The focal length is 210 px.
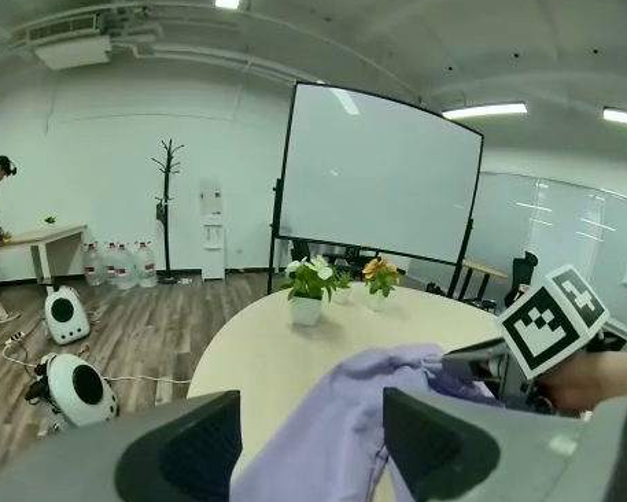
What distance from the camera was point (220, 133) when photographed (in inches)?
97.87

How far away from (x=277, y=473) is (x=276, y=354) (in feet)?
0.64

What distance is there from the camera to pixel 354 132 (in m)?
1.08

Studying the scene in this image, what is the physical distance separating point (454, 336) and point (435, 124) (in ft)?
3.99

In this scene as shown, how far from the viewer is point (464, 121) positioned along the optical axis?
10.640ft

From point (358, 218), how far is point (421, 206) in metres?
0.39

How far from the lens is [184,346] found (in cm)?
122.6

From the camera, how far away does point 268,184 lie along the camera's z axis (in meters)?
2.91

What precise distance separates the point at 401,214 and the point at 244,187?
2232 millimetres

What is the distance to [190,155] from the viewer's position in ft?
7.68

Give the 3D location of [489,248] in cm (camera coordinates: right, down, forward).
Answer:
(298.9, -15.4, 296.1)

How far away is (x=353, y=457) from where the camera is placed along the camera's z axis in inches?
5.50

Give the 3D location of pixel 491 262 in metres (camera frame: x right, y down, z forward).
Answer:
(3.012, 0.076, 2.893)

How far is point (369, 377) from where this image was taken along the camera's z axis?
0.26 meters

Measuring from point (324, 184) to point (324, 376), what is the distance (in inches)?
40.63

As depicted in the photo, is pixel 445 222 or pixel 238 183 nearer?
pixel 445 222

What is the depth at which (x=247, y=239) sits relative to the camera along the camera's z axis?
2.90m

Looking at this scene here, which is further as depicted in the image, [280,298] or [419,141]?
[419,141]

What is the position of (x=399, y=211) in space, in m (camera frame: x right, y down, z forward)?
(0.498, -0.237, 1.168)

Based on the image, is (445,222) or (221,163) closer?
(445,222)

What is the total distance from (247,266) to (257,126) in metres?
1.99

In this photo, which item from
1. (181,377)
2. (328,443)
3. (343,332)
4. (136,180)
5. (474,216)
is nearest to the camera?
(328,443)

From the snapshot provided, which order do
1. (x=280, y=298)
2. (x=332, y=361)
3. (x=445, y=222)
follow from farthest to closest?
(x=445, y=222)
(x=280, y=298)
(x=332, y=361)
